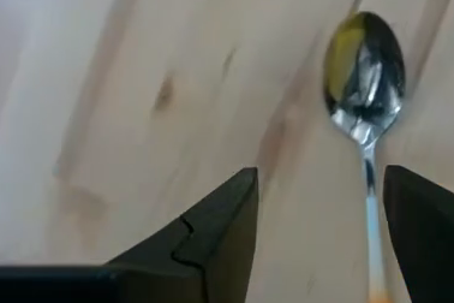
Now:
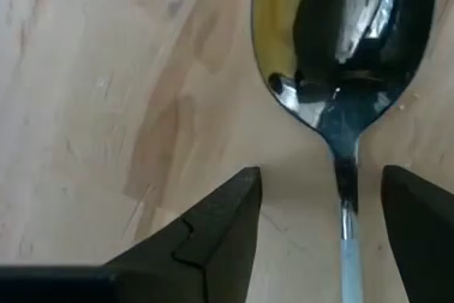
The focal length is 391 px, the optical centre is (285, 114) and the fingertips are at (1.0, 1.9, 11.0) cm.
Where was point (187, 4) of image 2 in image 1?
[291, 76]
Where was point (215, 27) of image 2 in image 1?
[303, 86]
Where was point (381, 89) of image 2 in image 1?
[386, 114]
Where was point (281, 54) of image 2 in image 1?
[337, 95]
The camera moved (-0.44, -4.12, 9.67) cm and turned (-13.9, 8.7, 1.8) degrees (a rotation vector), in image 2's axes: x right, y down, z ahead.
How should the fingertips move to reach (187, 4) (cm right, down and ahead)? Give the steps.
Match in image 1: (291, 76)
Lens distortion: small
With the camera's turn undone = (291, 76) rotated by (13.9, -8.7, -1.8) degrees = (227, -24)
Shift in x = 227 − 187 = 40 px
Pixels from centre = 227 − 285 = -58 px
Depth = (focal length × move right − pixels from centre × move ahead) ÷ shift = (391 × (-0.44) − (-58) × 9.67) ÷ 40 = (-172.04 − (-560.86)) ÷ 40 = 388.82 ÷ 40 = 9.7 cm
Right of the camera = (x − centre x) × depth ÷ focal length = (187 − 285) × 9.7 ÷ 391 = -2.4 cm
Down from the camera = (y − centre y) × depth ÷ focal length = (4 − 114) × 9.7 ÷ 391 = -2.7 cm
Offset = (right, down, depth) − fingertips = (-2.4, -2.7, 9.7) − (1.0, 1.9, 11.0) = (-3.4, -4.6, -1.3) cm
Is that point where the fingertips would close? no
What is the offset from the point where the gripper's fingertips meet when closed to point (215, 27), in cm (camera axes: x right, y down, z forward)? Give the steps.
Match in image 1: (303, 86)
Lens distortion: small
With the camera's turn undone = (303, 86) rotated by (13.9, -8.7, -1.8) degrees = (240, -13)
Shift in y = -13 − 27 = -40 px
Pixels from centre = -13 − 114 = -127 px
Depth = (focal length × move down − pixels from centre × move ahead) ÷ shift = (391 × (-4.12) − (-127) × 9.67) ÷ (-40) = (-1610.92 − (-1228.09)) ÷ (-40) = -382.83 ÷ (-40) = 9.6 cm
Right of the camera = (x − centre x) × depth ÷ focal length = (215 − 285) × 9.6 ÷ 391 = -1.7 cm
Down from the camera = (y − centre y) × depth ÷ focal length = (27 − 114) × 9.6 ÷ 391 = -2.1 cm
Offset = (right, down, depth) − fingertips = (-1.7, -2.1, 9.6) − (1.0, 1.9, 11.0) = (-2.7, -4.0, -1.4) cm
Is that point where the fingertips would close? no
